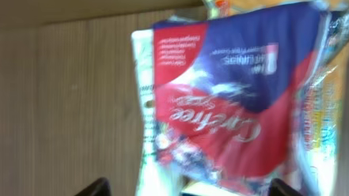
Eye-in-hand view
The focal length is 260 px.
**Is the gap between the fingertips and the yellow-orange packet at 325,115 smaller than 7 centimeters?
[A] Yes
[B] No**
[B]

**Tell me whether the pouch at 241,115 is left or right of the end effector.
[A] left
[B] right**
[B]

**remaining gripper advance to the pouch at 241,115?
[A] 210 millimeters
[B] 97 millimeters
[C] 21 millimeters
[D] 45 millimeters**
[B]

